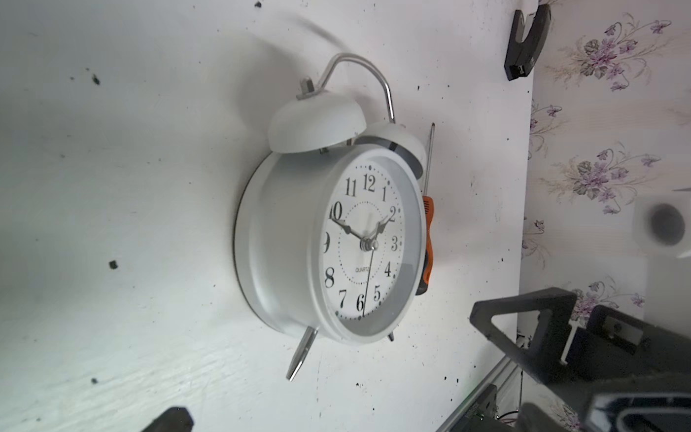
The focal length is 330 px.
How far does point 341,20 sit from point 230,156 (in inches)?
4.88

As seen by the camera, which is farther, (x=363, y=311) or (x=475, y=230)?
(x=475, y=230)

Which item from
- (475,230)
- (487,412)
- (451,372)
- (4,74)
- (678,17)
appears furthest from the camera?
(678,17)

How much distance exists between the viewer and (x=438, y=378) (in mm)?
378

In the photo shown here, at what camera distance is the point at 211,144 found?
0.534 ft

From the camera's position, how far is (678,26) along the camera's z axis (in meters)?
0.560

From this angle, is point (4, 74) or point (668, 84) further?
point (668, 84)

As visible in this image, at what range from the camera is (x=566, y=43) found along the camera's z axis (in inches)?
26.18

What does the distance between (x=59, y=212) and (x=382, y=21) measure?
0.783 feet

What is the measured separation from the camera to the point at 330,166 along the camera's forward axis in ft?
0.517

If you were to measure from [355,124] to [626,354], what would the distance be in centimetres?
21.6

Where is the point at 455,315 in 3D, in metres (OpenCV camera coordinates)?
(0.136, 0.116, 0.403)

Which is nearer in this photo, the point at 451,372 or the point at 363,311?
the point at 363,311

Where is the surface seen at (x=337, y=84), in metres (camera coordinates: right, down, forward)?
(-0.005, -0.083, 0.228)

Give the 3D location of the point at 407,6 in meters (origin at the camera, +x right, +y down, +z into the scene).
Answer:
(0.053, -0.166, 0.288)

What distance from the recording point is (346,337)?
16.2 centimetres

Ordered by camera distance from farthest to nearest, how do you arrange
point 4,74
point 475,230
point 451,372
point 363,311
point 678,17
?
point 678,17 > point 475,230 > point 451,372 > point 363,311 > point 4,74

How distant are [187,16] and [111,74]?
0.043m

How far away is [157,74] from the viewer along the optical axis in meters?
0.145

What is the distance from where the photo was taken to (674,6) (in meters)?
0.563

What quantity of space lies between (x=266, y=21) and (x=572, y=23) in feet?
2.385

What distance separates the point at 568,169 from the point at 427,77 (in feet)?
1.653

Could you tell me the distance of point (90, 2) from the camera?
0.418ft
